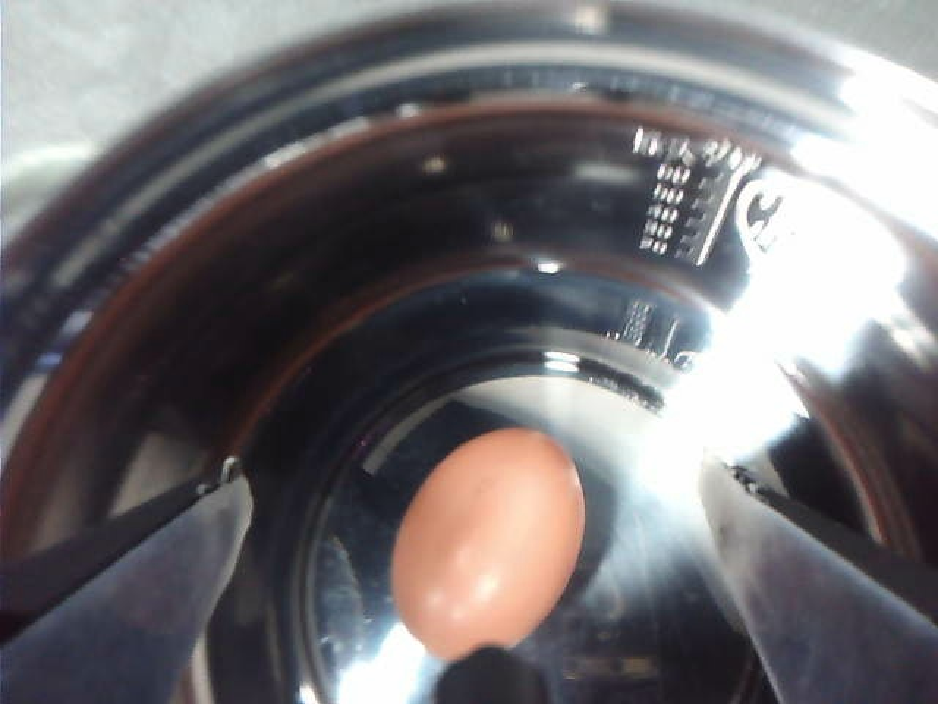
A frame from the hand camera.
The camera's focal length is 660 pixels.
**Question:** Please report the left/right offset of the egg from the gripper. (in cm)
**Answer:** 0.2cm right

**Question:** In the gripper's frame, where vertically is the egg compared with the gripper's line of pointing? (in cm)
**Answer:** 2.0cm down

**Question:** what's the forward distance to the egg from the fingertips along the approach axis
(in cm)
**Answer:** Roughly 0.7cm

